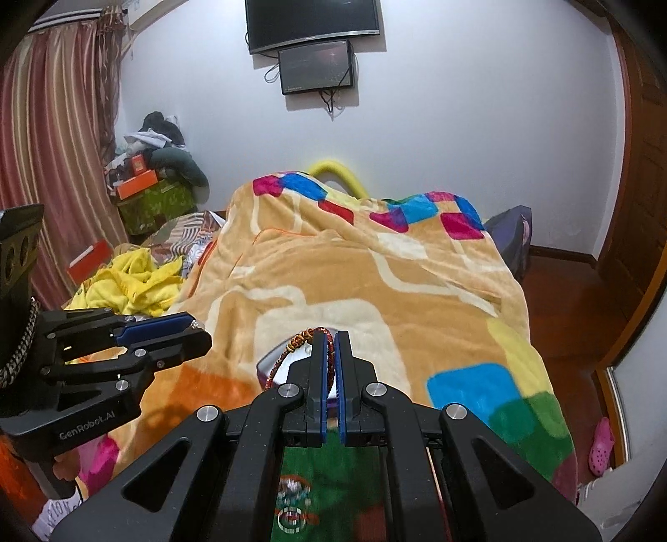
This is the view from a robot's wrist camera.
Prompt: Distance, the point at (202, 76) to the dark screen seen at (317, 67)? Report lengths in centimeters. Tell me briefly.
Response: The distance is about 81.0 centimetres.

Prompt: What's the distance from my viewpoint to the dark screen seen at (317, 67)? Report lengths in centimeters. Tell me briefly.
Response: It's 100.2 centimetres away.

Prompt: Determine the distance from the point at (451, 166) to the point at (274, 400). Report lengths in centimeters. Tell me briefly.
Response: Roughly 150.0 centimetres.

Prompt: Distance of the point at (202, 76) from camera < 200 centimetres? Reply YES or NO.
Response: YES

